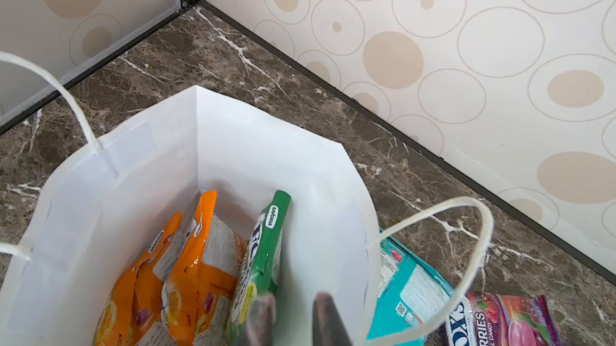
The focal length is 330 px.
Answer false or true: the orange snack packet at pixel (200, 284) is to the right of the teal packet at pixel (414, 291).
false
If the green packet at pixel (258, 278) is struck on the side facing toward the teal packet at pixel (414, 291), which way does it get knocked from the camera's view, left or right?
left
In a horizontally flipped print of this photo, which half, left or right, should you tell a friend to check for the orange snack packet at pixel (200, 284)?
right
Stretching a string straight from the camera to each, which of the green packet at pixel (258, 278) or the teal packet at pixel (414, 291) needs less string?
the green packet
